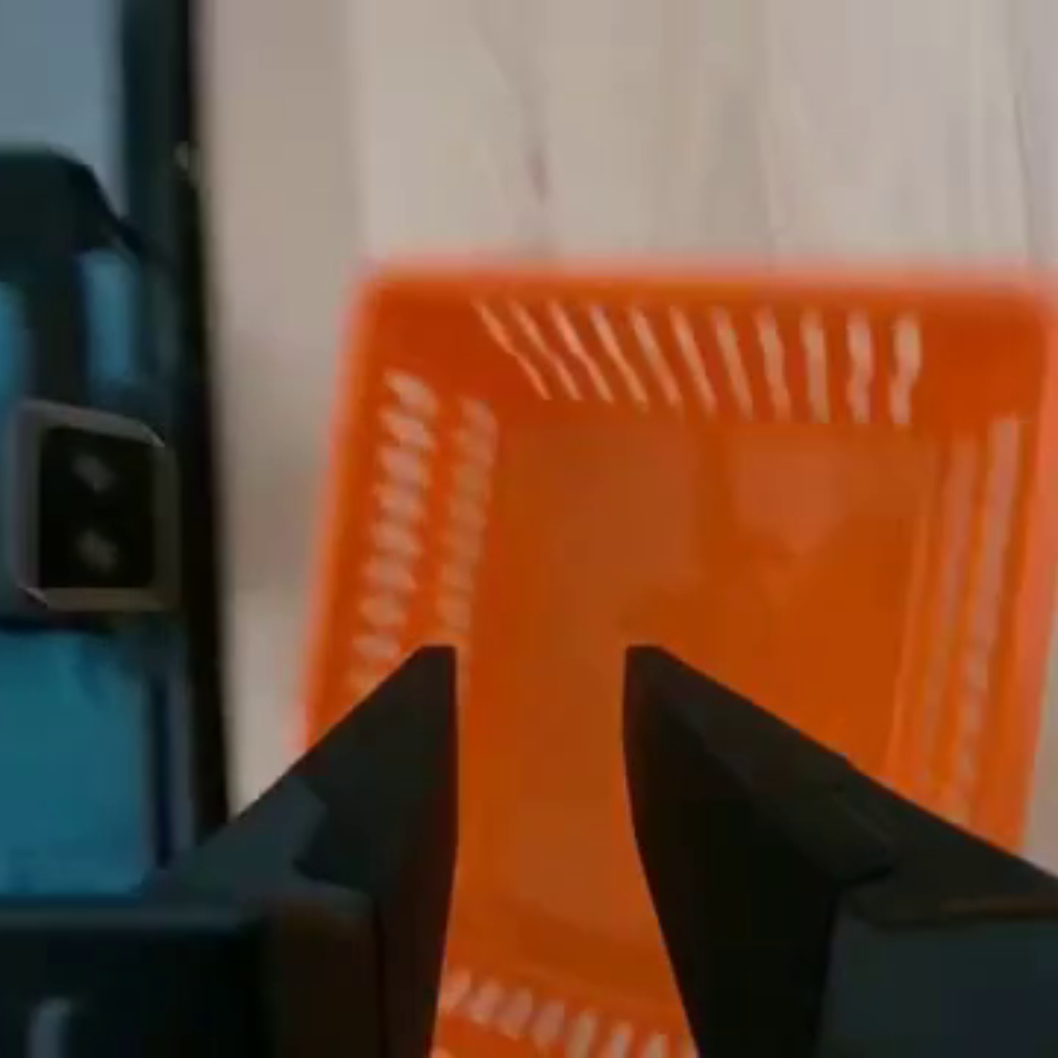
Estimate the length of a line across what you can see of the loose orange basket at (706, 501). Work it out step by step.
Physical size ≈ 11.4 cm
Opposite edges: (310, 656), (1044, 665)
Size in pixels = √((1044 − 310)² + (665 − 656)²) = 734 px
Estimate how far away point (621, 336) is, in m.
0.172
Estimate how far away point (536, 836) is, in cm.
20.9
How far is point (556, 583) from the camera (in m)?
0.211
